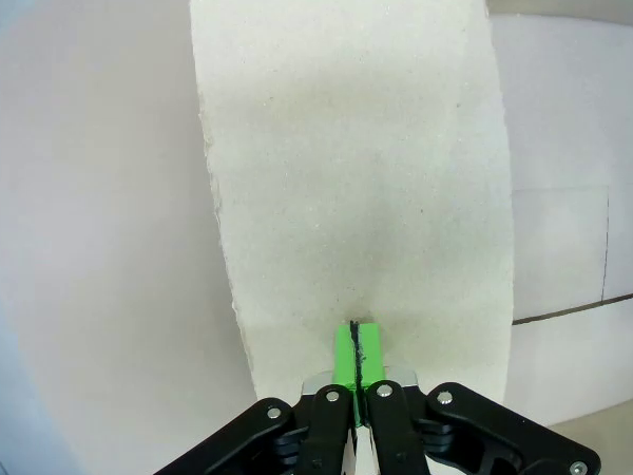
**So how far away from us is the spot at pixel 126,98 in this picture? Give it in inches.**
10.0 inches or so.

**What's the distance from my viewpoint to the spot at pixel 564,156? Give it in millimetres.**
Roughly 225 millimetres.

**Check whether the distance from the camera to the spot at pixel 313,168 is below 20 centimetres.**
yes

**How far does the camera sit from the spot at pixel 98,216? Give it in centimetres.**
About 28.0 centimetres.

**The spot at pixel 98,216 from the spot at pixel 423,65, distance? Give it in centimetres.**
The distance is about 27.2 centimetres.

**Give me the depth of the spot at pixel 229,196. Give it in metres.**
Roughly 0.140 metres.

